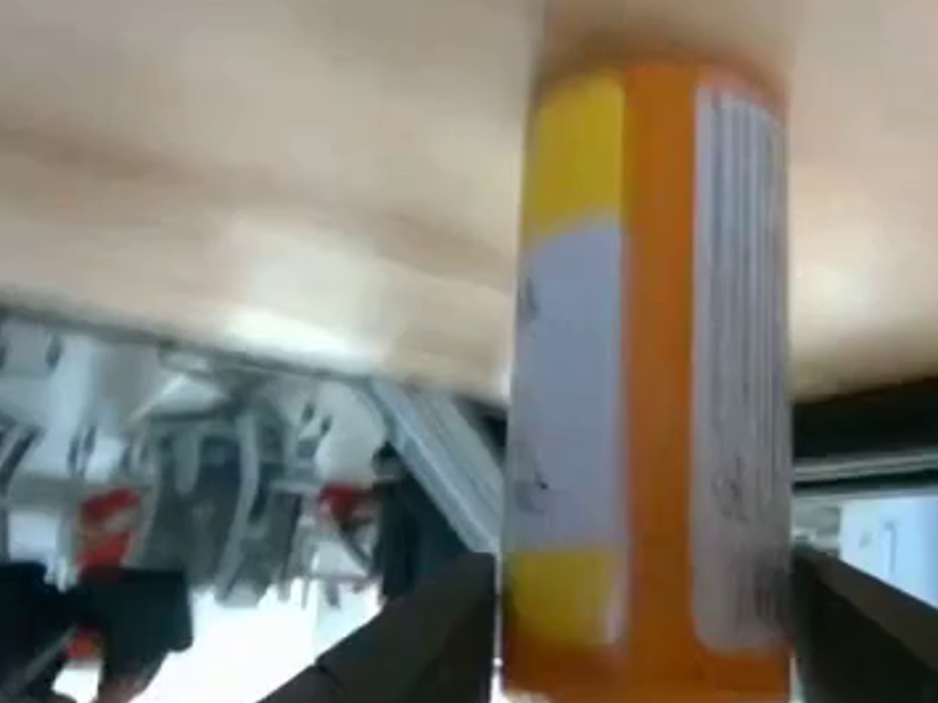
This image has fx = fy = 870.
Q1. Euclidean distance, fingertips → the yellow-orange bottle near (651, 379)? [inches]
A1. 1.3

